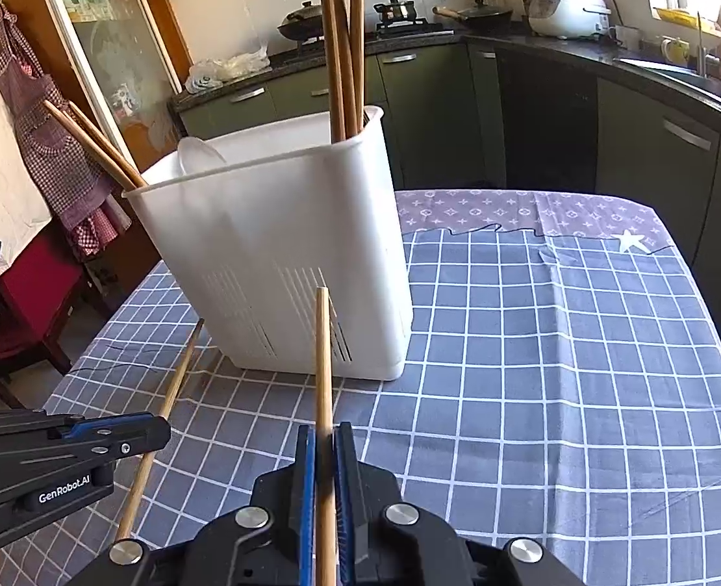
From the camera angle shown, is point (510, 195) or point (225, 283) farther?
point (510, 195)

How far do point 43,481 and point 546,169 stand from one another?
4.745 ft

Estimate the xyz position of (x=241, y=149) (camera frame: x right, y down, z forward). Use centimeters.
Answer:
(-7.0, -8.9, 22.5)

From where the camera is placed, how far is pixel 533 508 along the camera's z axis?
17.0 centimetres

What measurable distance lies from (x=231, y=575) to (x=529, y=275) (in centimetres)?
30.4

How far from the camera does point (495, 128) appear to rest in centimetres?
153.8

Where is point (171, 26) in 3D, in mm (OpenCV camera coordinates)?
(-910, -1428, 1572)

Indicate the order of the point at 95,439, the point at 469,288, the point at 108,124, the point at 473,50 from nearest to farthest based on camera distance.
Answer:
the point at 95,439 < the point at 469,288 < the point at 108,124 < the point at 473,50

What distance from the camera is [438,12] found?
139.1 centimetres

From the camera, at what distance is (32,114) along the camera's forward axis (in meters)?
0.829

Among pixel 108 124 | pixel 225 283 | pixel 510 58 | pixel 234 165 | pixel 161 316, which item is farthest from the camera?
pixel 510 58

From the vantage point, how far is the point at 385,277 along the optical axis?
0.661ft

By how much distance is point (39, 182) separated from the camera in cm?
93.7

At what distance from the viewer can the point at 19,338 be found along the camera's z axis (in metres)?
0.986

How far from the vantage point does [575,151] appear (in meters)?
0.993

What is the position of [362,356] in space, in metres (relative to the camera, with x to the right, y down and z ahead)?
(0.002, 0.038, 0.239)

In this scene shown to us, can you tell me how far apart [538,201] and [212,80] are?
68.54 inches

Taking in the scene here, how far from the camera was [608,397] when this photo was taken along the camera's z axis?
0.208 m

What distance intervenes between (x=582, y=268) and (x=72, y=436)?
363mm

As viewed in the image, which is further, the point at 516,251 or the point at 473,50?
the point at 473,50

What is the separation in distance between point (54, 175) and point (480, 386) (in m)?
1.327

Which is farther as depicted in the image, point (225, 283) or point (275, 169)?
point (225, 283)

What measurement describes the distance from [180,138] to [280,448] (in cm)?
169.7
